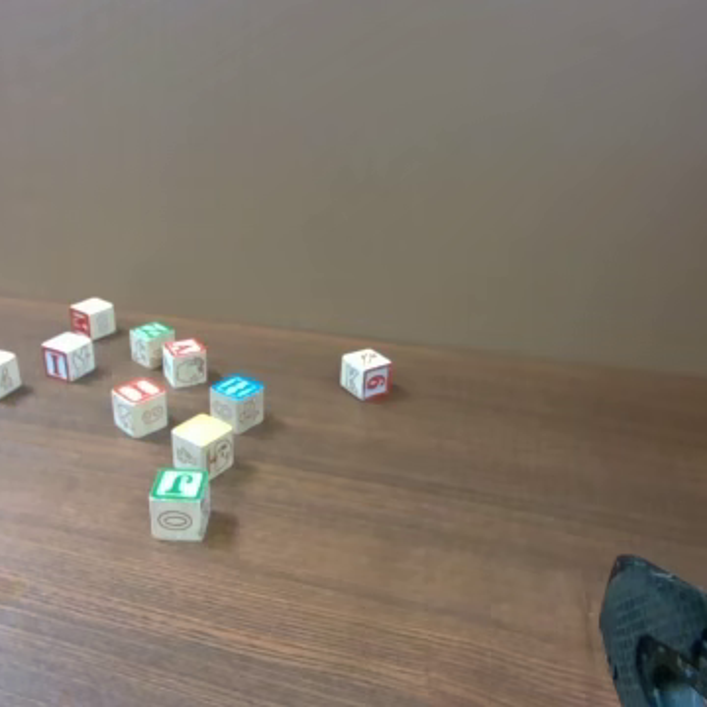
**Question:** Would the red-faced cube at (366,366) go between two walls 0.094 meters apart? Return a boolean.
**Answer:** true

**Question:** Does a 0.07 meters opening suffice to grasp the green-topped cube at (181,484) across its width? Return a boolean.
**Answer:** true

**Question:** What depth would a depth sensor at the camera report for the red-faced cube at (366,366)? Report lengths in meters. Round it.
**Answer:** 0.52 meters.

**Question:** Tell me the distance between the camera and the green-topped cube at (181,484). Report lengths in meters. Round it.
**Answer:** It's about 0.37 meters away.

